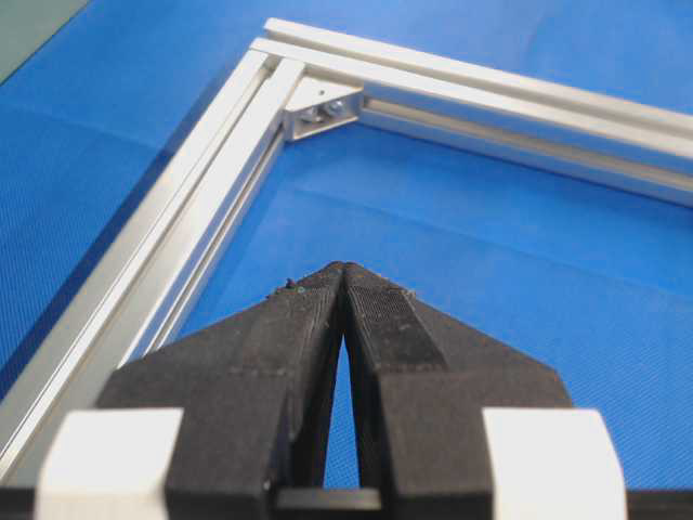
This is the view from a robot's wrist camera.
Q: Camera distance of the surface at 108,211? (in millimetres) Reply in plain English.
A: The surface at 108,211 lies at roughly 294 millimetres from the camera.
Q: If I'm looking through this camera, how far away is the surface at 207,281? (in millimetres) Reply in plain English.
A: From the lens, the surface at 207,281 is about 271 millimetres away.
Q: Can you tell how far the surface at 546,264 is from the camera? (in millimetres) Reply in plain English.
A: Seen from the camera, the surface at 546,264 lies at a depth of 292 millimetres.
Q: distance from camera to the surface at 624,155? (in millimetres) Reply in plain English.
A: In this image, the depth of the surface at 624,155 is roughly 317 millimetres.
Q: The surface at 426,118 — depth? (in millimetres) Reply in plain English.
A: By my estimate, the surface at 426,118 is 329 millimetres from the camera.
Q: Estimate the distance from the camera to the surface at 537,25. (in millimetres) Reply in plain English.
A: From the lens, the surface at 537,25 is about 412 millimetres away.
